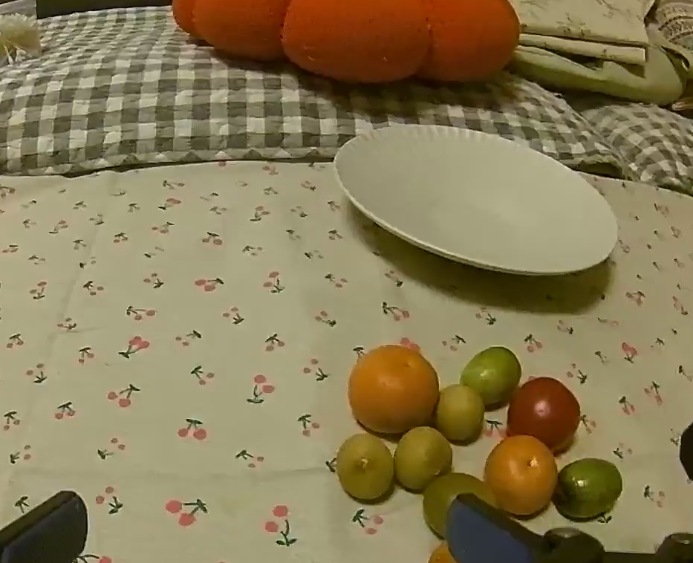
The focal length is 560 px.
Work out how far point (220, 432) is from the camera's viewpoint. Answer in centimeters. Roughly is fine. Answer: 25 cm
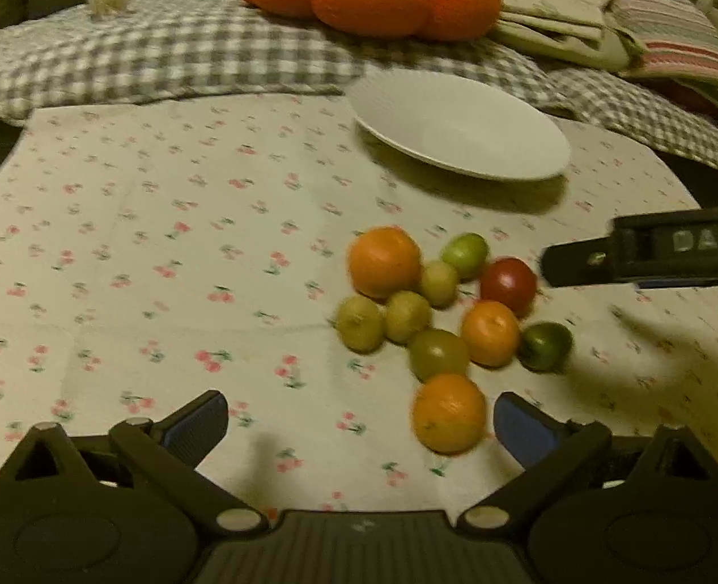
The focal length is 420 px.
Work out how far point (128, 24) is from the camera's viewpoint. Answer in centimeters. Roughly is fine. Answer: 40 cm
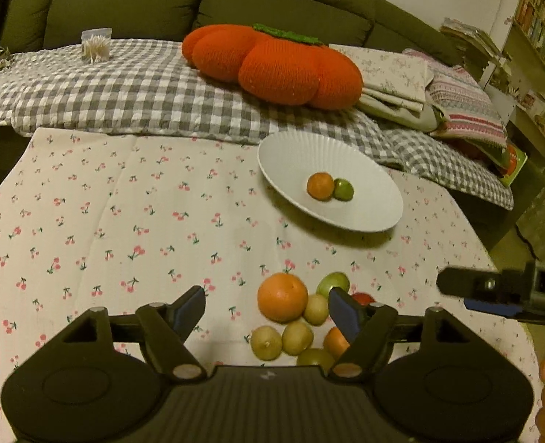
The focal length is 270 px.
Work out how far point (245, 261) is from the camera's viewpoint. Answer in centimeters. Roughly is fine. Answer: 26 cm
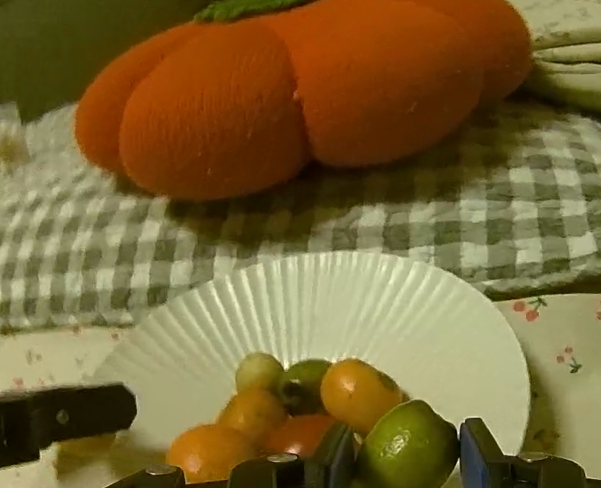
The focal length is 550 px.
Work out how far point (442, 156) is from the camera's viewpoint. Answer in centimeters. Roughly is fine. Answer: 36 cm
